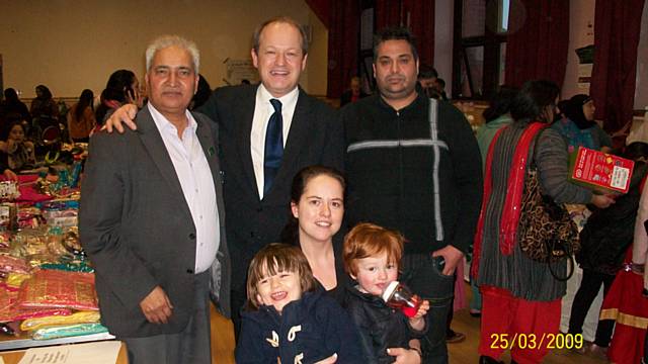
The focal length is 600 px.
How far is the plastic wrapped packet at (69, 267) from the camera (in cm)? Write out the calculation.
Edge pixels: (40, 265), (92, 268)
Actual size ≈ 22.1 cm
Size in the image = √((92 − 40)² + (268 − 265)²) = 52 px
Depth = focal length × actual size / size in the image = 600 × 22.1 / 52 = 255.0 cm
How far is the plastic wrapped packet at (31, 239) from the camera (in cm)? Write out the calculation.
Edge pixels: (11, 241), (47, 241)
Actual size ≈ 17.5 cm
Size in the image = 47 − 11 = 36 px
Depth = focal length × actual size / size in the image = 600 × 17.5 / 36 = 291.7 cm
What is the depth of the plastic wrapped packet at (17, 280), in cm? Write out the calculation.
Edge pixels: (5, 277), (29, 277)
Actual size ≈ 9.3 cm
Size in the image = 29 − 5 = 24 px
Depth = focal length × actual size / size in the image = 600 × 9.3 / 24 = 232.5 cm
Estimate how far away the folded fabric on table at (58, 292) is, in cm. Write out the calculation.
Edge pixels: (19, 288), (96, 293)
Actual size ≈ 28.0 cm
Size in the image = √((96 − 19)² + (293 − 288)²) = 77 px
Depth = focal length × actual size / size in the image = 600 × 28.0 / 77 = 218.2 cm
